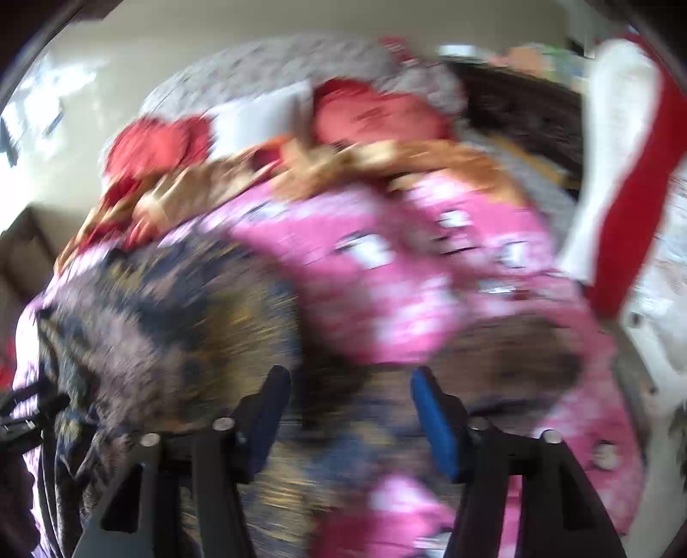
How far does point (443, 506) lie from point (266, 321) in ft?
0.596

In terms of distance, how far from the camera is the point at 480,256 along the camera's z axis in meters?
0.313

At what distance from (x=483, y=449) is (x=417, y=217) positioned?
0.349 metres

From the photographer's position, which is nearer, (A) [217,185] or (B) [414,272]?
(B) [414,272]

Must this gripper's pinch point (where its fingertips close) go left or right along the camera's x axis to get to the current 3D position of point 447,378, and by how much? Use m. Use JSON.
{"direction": "right", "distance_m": 0.062}

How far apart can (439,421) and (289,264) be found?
0.617ft

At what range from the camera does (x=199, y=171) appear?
0.998 ft

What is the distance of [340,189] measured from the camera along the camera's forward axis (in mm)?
303

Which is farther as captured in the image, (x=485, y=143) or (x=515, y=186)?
(x=485, y=143)

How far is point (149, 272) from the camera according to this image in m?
0.215

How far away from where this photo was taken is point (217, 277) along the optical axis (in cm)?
19.7

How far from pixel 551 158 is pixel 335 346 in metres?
0.964

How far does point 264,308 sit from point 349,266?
0.088 metres

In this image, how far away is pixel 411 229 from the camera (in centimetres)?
31.2

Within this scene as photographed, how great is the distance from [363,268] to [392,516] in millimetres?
201

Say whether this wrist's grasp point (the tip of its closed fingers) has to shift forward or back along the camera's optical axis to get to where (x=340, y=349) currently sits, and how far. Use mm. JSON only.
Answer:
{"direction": "forward", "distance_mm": 78}

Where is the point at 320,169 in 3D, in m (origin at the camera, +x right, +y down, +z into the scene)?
(-0.031, -0.171, 0.306)

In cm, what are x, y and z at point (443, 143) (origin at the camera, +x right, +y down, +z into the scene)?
(16.0, -26.0, 35.0)

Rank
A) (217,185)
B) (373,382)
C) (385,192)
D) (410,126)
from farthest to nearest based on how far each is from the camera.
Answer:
(410,126), (385,192), (217,185), (373,382)

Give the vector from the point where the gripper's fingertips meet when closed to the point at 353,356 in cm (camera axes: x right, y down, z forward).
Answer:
(0.6, 0.6, 7.8)

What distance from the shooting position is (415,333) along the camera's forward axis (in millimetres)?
204

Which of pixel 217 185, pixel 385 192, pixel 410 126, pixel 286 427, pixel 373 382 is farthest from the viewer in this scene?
pixel 410 126

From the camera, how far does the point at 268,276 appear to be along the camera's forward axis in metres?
0.190

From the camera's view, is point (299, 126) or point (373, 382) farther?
point (299, 126)

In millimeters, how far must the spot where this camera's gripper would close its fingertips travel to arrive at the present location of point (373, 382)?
56

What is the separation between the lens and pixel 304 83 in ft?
1.854

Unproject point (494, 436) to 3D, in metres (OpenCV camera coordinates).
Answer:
(0.047, 0.042, 0.065)
